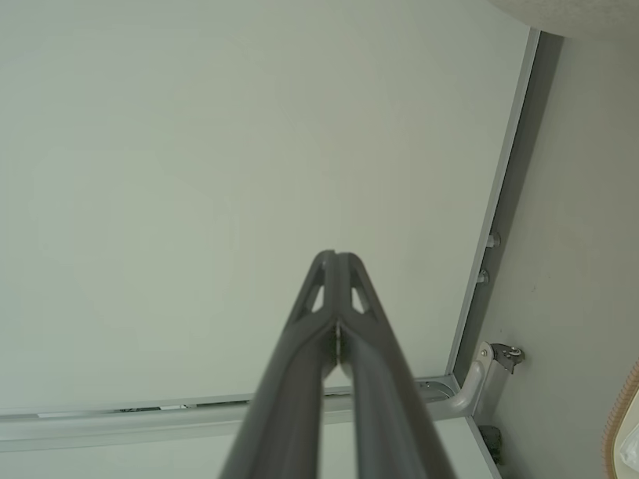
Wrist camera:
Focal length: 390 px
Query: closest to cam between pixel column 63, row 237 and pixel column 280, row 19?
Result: pixel column 280, row 19
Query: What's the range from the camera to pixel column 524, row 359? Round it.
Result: 0.82m
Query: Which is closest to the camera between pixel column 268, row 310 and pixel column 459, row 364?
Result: pixel column 268, row 310
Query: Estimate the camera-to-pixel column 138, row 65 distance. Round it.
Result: 0.56m
